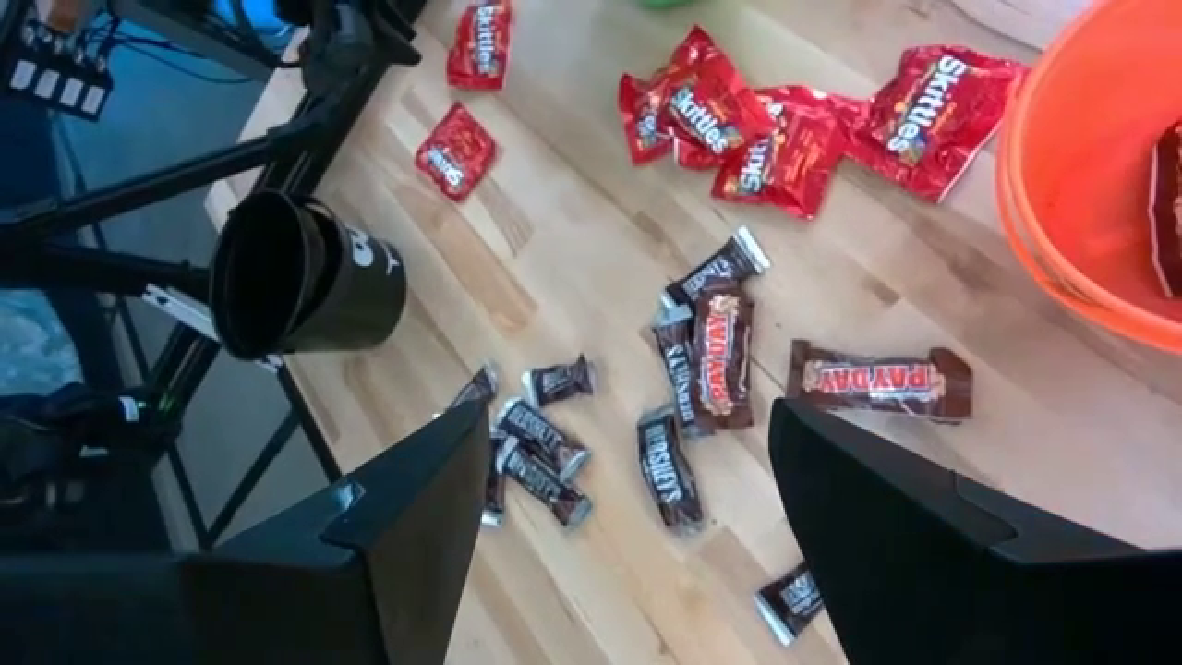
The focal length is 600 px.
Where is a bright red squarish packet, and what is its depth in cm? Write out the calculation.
Location: (457, 150)
Opposite edges: (435, 181), (479, 127)
Size in pixels = √((479 - 435)² + (181 - 127)²) = 70 px
Physical size ≈ 6.5 cm
Depth = focal length · physical size / size in pixels = 600 · 6.5 / 70 = 55.7 cm
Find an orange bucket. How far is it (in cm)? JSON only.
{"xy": [1097, 100], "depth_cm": 26.3}
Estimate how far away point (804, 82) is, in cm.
38.6
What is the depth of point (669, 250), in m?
0.43
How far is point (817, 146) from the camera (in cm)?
36.9
